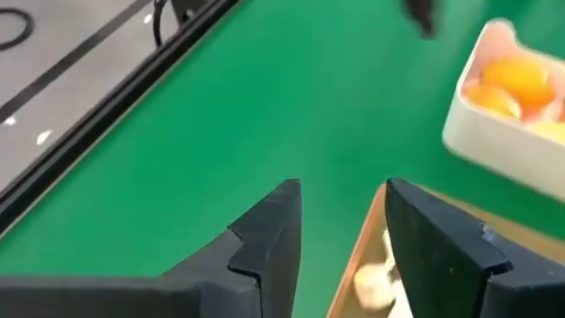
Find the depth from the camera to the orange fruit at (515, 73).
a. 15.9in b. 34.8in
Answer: a.
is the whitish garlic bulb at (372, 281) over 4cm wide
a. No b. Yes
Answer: a.
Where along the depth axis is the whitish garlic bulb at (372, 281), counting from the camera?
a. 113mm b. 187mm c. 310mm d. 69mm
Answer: c.
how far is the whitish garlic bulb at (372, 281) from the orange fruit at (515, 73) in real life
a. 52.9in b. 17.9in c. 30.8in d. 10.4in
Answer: d.
